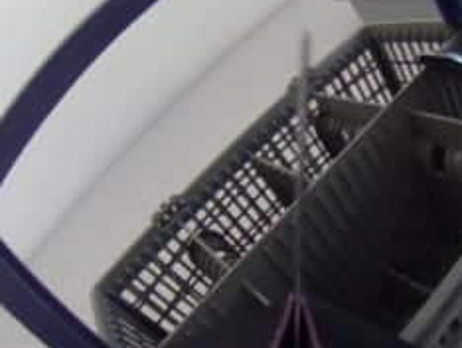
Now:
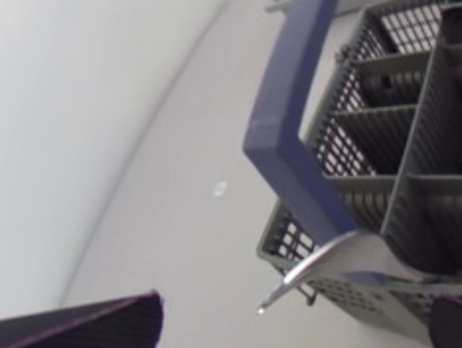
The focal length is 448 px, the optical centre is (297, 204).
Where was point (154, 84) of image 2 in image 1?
[217, 43]
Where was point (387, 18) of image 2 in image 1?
[390, 46]
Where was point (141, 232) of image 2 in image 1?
[134, 192]
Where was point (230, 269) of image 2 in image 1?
hidden
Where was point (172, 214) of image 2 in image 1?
[163, 186]
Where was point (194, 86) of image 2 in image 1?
[250, 57]
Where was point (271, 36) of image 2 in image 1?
[337, 27]
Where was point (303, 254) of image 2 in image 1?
[156, 305]
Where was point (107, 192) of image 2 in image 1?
[133, 139]
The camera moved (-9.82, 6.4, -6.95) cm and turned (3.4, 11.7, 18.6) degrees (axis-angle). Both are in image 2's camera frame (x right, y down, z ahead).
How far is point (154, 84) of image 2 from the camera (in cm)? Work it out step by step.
In image 1: (217, 43)
Lens distortion: too large to triangulate
Estimated depth: about 76.8 cm
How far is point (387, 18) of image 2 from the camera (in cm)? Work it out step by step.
In image 1: (390, 46)
Lens distortion: too large to triangulate
Estimated depth: about 33.1 cm
